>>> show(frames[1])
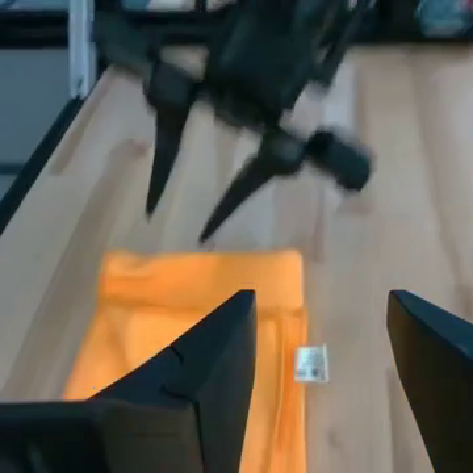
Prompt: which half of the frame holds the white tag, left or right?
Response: right

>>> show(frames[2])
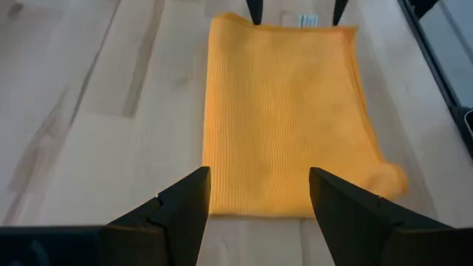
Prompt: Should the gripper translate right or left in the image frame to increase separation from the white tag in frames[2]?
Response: left

